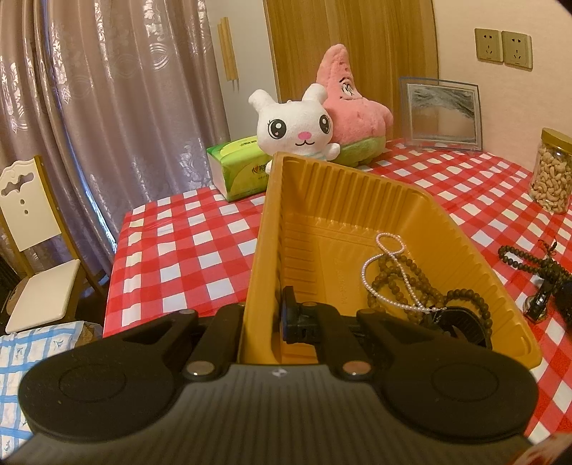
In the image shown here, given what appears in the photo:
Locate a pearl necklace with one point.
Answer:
(386,265)

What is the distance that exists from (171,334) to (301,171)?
249 millimetres

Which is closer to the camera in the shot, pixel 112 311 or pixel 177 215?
pixel 112 311

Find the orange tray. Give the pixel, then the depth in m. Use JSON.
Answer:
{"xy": [358, 200], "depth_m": 0.305}

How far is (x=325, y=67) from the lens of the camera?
455mm

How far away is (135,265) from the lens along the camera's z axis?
34.1 cm

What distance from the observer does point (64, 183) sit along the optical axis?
104.8 cm

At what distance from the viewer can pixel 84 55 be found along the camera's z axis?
83.3 centimetres

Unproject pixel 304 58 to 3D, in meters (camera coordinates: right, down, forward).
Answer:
(0.052, -0.349, 0.475)

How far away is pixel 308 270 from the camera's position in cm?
24.3

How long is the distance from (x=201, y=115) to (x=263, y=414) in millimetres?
1395

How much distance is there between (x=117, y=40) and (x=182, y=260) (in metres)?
1.264

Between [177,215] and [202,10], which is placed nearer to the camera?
[177,215]

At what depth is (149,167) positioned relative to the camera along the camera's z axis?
1.253 meters

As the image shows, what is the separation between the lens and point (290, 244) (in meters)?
0.265

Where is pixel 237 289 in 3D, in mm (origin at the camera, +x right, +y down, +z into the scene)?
(-47, 70, 290)

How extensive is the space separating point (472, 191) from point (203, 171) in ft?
4.071

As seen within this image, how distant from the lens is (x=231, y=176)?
0.437 m

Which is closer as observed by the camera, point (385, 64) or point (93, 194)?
point (385, 64)
